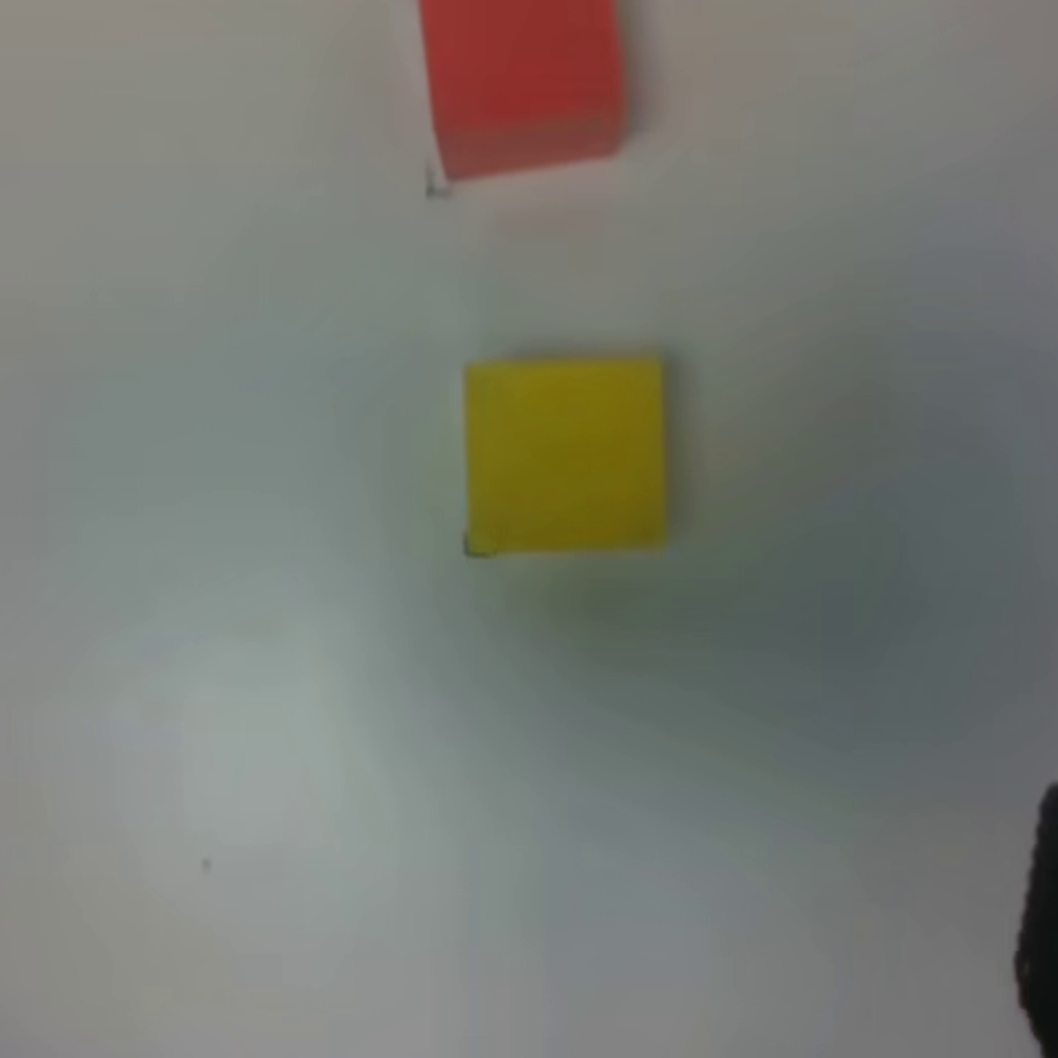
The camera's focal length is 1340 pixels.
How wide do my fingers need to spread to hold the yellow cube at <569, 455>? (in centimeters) Roughly 4 cm.
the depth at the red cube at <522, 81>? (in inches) Roughly 11 in.
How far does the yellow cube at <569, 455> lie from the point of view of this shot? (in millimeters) Roughly 273 mm.
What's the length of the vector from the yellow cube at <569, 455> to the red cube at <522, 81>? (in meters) Roughly 0.08 m.
